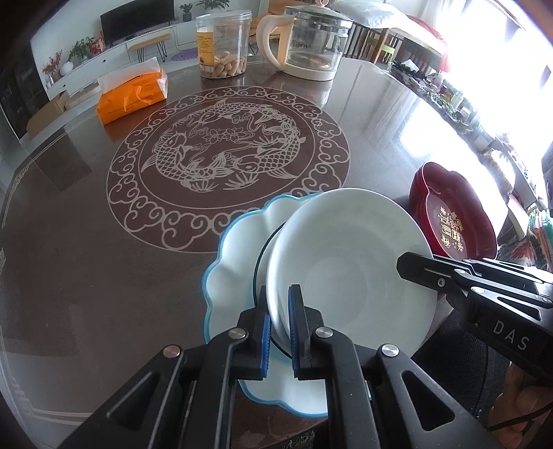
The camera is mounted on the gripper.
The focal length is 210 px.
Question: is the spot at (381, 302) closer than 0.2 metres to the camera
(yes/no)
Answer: Yes.

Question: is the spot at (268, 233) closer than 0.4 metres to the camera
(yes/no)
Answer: Yes.

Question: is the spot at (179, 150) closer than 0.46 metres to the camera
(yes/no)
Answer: Yes.

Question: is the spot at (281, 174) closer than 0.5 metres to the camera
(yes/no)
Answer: Yes.

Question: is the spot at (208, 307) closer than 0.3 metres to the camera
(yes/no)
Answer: Yes.

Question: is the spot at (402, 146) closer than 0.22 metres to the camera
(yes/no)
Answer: No.

